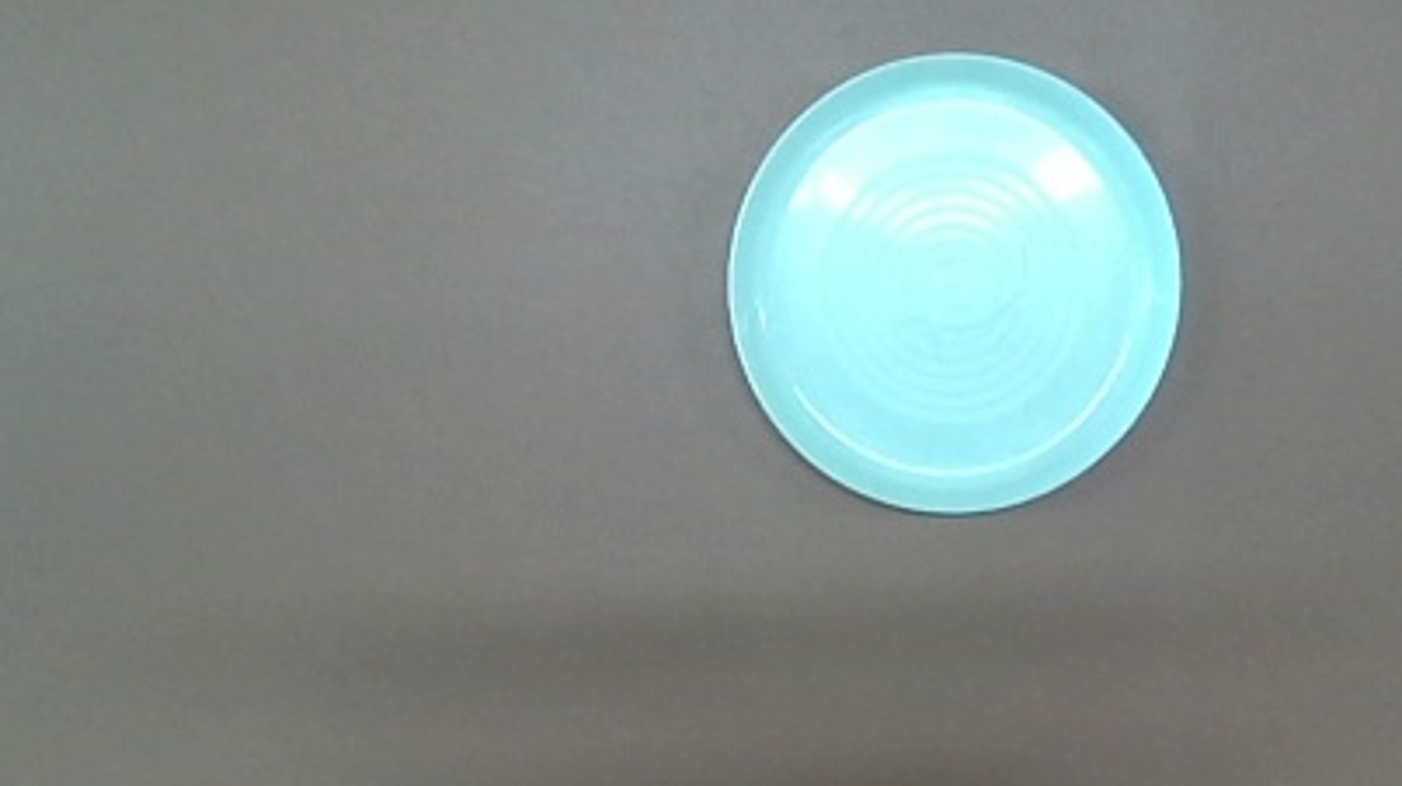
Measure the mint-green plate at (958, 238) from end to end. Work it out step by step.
True span ≈ 18.7 cm
Opposite edges: (953, 57), (953, 512)
Span in pixels = 512 - 57 = 455 px
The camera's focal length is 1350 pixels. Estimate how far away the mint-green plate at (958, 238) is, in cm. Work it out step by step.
Distance = focal length * true span / span in pixels = 1350 * 18.7 / 455 = 55.5 cm
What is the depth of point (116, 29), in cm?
54.4
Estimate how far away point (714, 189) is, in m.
0.56
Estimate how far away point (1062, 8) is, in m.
0.55
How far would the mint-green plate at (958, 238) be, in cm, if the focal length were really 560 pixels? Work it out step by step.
Distance = focal length * true span / span in pixels = 560 * 18.7 / 455 = 23.0 cm
